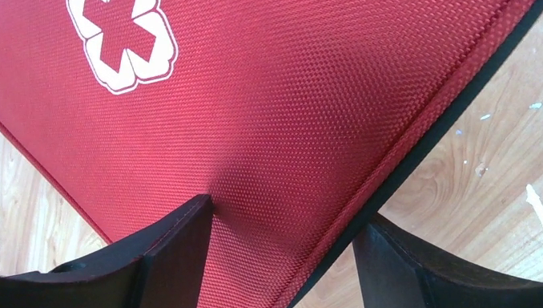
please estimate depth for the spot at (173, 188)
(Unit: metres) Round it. 0.15 metres
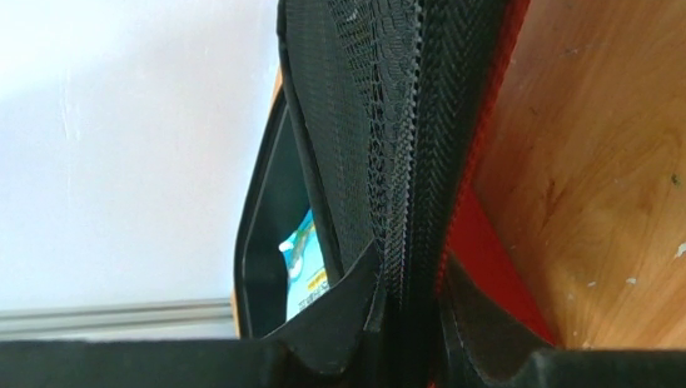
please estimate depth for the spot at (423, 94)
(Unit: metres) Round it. 0.08 metres
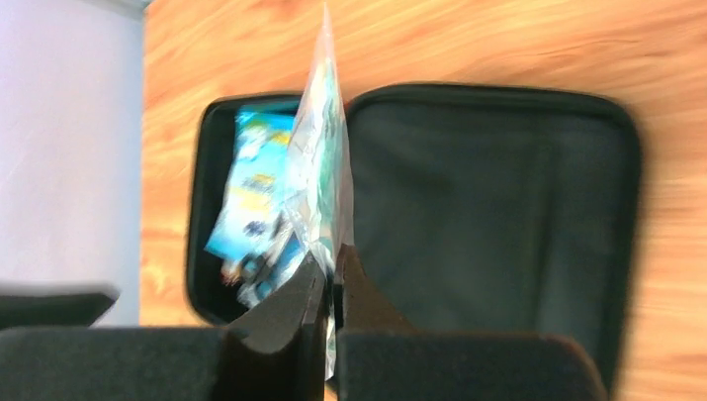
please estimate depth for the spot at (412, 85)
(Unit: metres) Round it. 0.33 metres
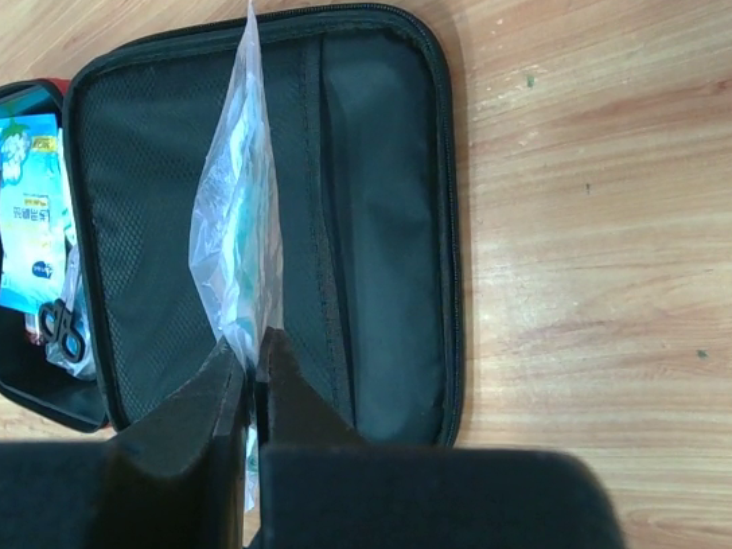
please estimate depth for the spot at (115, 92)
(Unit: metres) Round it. 0.31 metres
